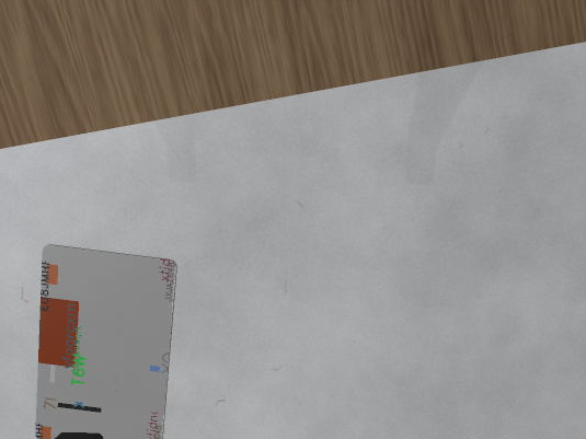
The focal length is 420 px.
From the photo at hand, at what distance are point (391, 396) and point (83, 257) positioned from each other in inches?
5.39

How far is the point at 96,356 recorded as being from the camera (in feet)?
0.58

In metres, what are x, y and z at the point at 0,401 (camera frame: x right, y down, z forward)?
(-0.123, 0.077, 0.182)

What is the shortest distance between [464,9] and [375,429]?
16.8 cm

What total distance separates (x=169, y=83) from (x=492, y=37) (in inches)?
4.78

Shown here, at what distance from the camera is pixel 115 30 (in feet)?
0.53

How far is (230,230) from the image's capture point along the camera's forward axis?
6.56 inches

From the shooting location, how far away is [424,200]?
0.16 m

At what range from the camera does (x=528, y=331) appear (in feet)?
0.54

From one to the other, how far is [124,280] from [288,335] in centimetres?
7.0

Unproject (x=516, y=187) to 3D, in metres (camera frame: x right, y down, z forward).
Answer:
(0.086, -0.012, 0.158)

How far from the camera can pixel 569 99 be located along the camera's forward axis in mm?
153

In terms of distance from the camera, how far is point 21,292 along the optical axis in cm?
17.5

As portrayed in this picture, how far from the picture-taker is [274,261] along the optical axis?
167 millimetres
